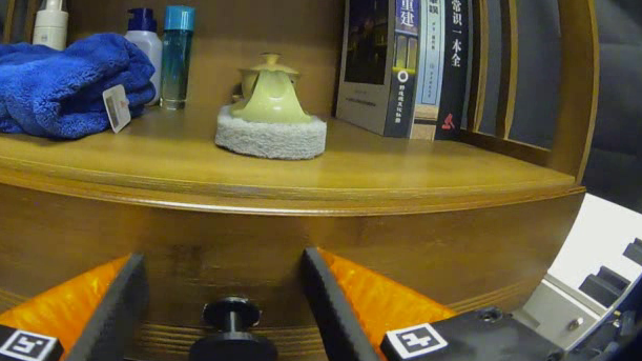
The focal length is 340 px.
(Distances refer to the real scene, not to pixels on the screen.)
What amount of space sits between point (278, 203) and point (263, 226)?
1.4cm

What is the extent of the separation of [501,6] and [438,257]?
12.09 inches

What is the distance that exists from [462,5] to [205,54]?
377mm

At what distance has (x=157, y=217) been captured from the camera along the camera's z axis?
0.140m

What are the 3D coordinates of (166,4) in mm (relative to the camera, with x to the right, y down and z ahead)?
(-220, -300, 411)

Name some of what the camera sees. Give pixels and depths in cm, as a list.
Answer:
- pale pump bottle (53, 13): 27.9 cm
- blue towel (33, 86): 13.8 cm
- drawer (70, 236): 13.1 cm
- yellowish-green teapot (269, 95): 22.0 cm
- teal bottle (177, 57): 37.2 cm
- countertop (175, 158): 18.5 cm

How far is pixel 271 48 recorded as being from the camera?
48.7 centimetres

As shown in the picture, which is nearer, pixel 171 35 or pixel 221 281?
pixel 221 281

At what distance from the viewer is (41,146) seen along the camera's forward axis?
0.498ft

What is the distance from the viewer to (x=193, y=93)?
47.8 cm

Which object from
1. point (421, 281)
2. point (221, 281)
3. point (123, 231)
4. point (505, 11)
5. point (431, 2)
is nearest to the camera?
point (123, 231)

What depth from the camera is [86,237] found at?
0.134 m

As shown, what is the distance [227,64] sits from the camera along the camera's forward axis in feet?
1.563

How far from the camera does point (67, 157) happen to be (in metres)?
0.146

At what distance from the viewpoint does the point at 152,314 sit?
0.154m

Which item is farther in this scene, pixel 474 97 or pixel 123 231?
pixel 474 97

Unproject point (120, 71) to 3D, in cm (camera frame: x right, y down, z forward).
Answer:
(-16.6, -10.3, 23.8)

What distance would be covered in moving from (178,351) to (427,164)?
0.724 ft
